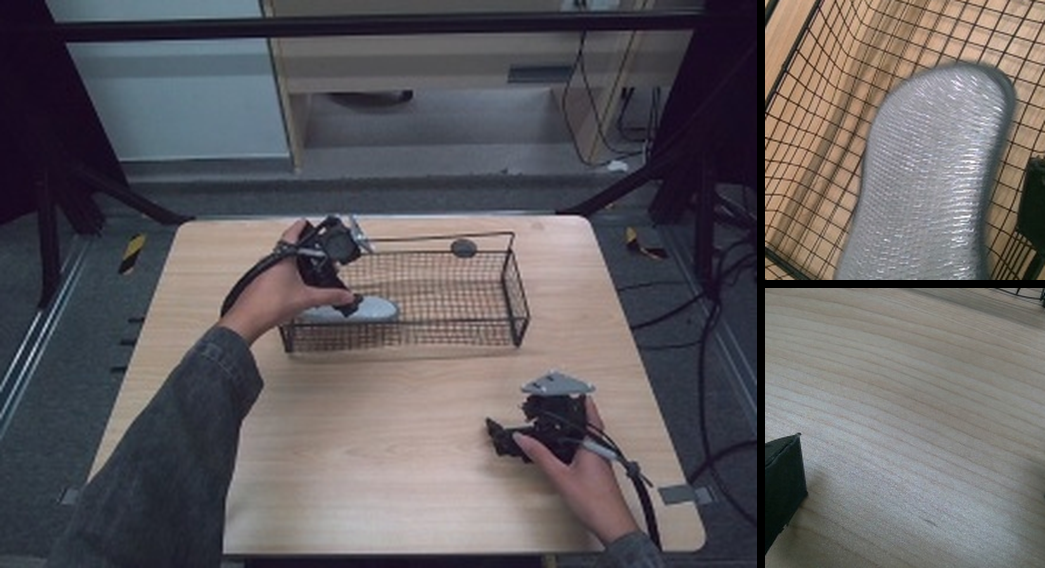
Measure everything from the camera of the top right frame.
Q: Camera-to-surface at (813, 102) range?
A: 24.2cm
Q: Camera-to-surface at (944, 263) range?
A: 18.7cm
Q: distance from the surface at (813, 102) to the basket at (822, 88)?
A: 1.3cm
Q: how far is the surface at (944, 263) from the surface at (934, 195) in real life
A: 3.9cm
